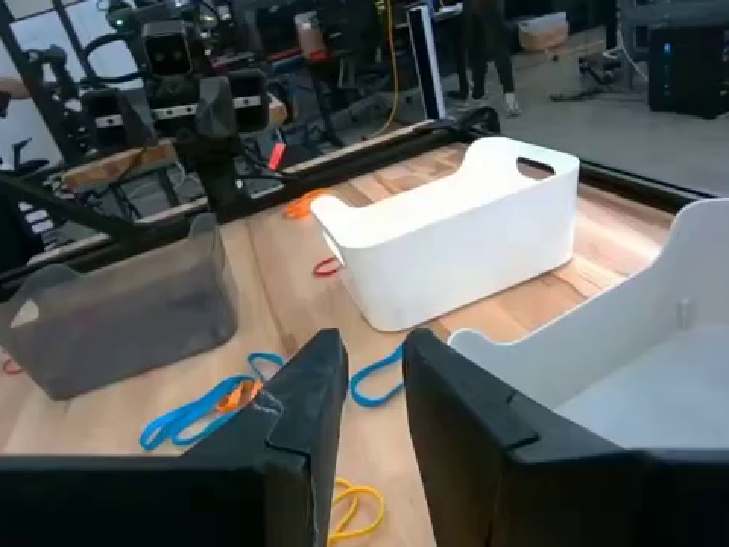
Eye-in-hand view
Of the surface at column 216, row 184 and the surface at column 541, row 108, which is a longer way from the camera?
The surface at column 541, row 108
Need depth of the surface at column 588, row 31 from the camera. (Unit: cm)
524.8 cm
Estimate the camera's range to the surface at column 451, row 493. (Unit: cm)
7.9 cm
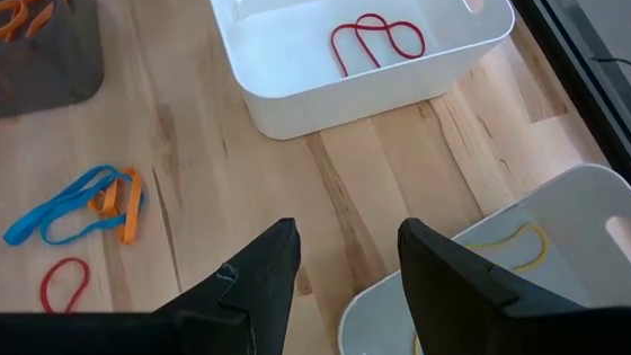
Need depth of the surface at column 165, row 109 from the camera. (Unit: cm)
29.6 cm
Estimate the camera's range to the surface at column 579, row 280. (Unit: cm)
26.8 cm
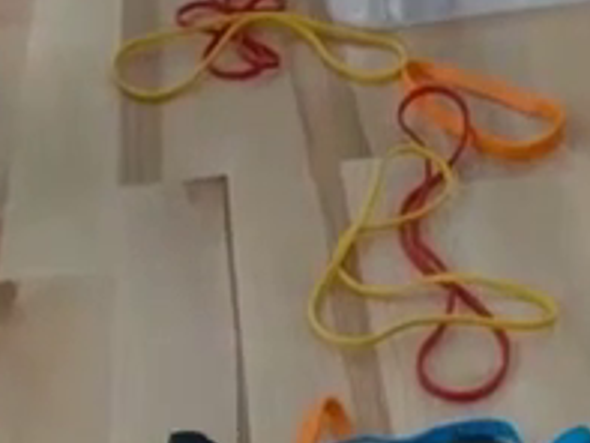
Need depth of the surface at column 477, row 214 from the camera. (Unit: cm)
35.9 cm
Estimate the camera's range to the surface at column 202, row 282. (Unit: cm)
34.1 cm
